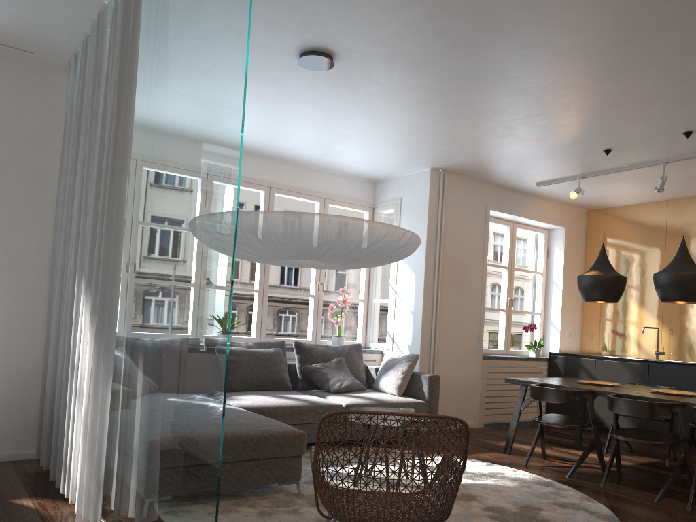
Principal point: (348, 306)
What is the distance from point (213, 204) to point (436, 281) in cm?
446

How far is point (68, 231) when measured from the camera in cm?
377

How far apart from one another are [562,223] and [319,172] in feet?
10.7

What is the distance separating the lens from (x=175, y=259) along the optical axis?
8.00 feet

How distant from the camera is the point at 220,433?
197 centimetres

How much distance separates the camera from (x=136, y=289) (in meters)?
2.86

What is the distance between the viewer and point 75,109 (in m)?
3.83

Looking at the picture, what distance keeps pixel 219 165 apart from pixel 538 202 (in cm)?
605

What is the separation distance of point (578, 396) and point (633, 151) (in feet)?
7.72

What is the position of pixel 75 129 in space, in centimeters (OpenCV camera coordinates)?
(-171, -111, 377)

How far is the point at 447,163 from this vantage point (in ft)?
20.2

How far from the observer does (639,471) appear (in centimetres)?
501

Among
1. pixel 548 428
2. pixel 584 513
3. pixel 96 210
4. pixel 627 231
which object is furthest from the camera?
pixel 627 231

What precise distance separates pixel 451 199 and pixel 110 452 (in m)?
4.64

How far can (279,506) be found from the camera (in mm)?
3457

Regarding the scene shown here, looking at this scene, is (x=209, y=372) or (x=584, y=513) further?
(x=584, y=513)

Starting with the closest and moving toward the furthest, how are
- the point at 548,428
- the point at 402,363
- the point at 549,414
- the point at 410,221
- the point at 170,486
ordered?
the point at 170,486 → the point at 549,414 → the point at 402,363 → the point at 410,221 → the point at 548,428

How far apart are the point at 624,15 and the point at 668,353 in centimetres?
495

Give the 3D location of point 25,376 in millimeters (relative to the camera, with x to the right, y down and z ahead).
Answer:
(-2245, 492, 4183)

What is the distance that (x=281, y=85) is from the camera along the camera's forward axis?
4.39 metres

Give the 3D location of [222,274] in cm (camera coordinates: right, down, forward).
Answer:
(-43, -11, 205)

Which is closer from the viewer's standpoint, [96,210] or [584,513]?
[96,210]

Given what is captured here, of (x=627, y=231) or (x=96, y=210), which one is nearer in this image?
(x=96, y=210)
